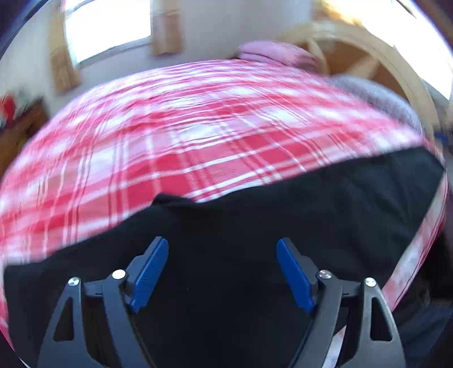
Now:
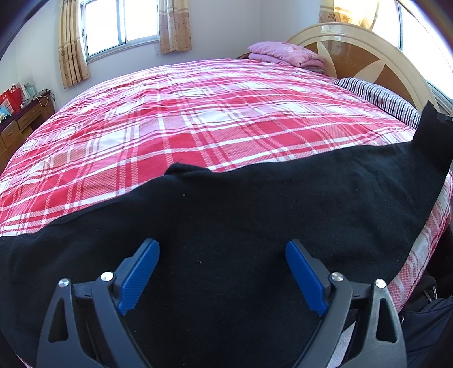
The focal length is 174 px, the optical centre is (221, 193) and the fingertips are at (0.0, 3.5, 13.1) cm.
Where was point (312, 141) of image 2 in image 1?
[299, 155]
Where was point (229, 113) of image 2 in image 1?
[216, 127]
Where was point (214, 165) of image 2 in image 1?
[200, 189]
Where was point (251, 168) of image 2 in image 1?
[233, 196]
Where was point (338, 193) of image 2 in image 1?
[324, 214]
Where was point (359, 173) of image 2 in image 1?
[347, 190]
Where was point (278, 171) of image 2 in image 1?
[259, 198]
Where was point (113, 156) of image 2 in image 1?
[104, 179]
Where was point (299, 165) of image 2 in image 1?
[283, 188]
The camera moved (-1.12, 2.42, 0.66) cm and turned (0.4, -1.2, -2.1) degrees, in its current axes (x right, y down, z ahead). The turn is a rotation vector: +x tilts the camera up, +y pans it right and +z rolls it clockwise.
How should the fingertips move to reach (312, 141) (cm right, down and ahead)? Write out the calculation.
Same point in image 1: (299, 155)
Lens distortion: too large to triangulate
Depth by eye ≈ 19.9 cm
Right of the camera ≈ 12.0 cm
Down from the camera ≈ -6.9 cm
Offset = (right, down, depth) − fingertips = (12.0, -6.9, 19.9) − (0.0, 3.5, 13.1) = (12.0, -10.4, 6.8) cm
Is that point where the fingertips would close? no
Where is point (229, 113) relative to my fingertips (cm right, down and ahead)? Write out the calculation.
Same point in image 1: (216, 127)
Lens distortion: too large to triangulate
Depth by eye ≈ 25.5 cm
Right of the camera ≈ 1.2 cm
Down from the camera ≈ -12.6 cm
Offset = (right, down, depth) − fingertips = (1.2, -12.6, 25.5) − (0.0, 3.5, 13.1) = (1.2, -16.1, 12.4) cm
Is that point where the fingertips would close? no
